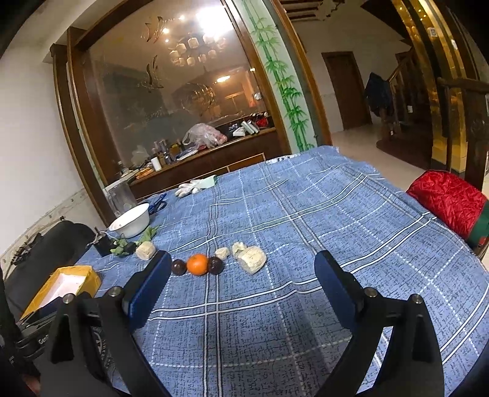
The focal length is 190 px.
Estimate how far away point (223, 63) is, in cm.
89.3
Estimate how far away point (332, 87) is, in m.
3.342
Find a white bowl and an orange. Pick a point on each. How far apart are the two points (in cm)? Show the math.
White bowl: pixel (128, 225), depth ≈ 44.6 cm
Orange: pixel (197, 262), depth ≈ 26.3 cm
Offset across the image ≈ 24.7 cm
Depth offset = 44.6 - 26.3 = 18.3 cm
Total distance = sqrt(offset across the image^2 + depth offset^2) = sqrt(24.7^2 + 18.3^2) = 30.7 cm
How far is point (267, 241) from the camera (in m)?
0.282
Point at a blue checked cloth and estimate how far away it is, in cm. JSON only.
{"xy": [235, 333], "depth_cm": 16.4}
